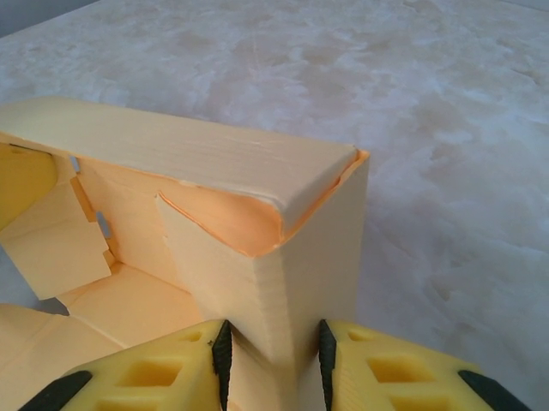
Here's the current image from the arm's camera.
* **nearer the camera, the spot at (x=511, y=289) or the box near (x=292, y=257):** The box near (x=292, y=257).
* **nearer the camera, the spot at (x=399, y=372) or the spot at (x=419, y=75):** The spot at (x=399, y=372).
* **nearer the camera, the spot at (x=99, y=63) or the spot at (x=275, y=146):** The spot at (x=275, y=146).
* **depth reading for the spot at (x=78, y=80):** 34.5cm.
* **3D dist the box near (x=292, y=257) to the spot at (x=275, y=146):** 3.0cm.
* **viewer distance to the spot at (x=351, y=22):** 36.2cm.
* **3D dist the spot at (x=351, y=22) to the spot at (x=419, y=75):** 11.9cm.
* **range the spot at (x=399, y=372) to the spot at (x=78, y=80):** 39.5cm.
